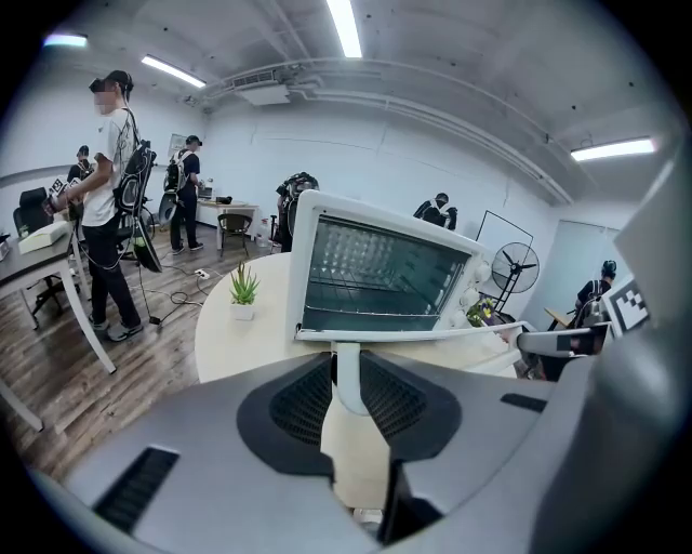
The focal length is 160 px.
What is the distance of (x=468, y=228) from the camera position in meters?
2.396

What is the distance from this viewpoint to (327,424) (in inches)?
6.99

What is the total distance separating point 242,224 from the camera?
2239mm

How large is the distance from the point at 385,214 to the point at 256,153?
371.0cm

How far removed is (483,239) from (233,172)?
4.861 m

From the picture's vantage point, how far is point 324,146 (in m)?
2.406

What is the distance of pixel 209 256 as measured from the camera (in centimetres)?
199.5

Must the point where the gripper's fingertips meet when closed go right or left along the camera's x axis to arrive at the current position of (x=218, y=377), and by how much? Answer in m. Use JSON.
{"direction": "left", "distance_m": 0.204}

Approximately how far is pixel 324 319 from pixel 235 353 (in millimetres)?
175

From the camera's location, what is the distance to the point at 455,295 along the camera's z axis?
0.320m

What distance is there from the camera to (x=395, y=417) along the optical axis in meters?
0.068

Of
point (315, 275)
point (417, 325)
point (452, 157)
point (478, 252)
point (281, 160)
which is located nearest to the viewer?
point (478, 252)

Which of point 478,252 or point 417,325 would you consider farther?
point 417,325

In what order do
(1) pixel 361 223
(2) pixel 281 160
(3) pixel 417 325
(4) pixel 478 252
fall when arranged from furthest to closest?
(2) pixel 281 160 > (3) pixel 417 325 > (4) pixel 478 252 > (1) pixel 361 223

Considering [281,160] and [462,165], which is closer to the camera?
[462,165]

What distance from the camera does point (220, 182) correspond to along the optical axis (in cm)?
277.1

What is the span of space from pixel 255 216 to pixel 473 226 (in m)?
4.064

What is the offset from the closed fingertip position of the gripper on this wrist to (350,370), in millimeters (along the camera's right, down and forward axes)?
(-3, 14, -7)

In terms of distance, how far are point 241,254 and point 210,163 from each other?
2.638m

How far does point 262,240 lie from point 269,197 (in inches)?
33.13

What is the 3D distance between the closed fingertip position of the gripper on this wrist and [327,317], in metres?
0.188

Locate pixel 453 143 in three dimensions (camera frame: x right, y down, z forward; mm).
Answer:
(1872, -2233, 2032)

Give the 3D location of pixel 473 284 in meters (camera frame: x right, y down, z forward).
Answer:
(0.288, 0.024, 0.309)

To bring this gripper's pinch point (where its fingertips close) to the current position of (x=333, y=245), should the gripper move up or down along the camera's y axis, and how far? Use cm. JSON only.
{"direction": "up", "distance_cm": 13.7}

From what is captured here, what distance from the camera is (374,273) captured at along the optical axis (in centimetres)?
54.5

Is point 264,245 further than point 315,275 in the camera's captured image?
Yes

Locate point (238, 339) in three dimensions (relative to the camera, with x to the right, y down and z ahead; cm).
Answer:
(-20.4, 12.7, 26.9)
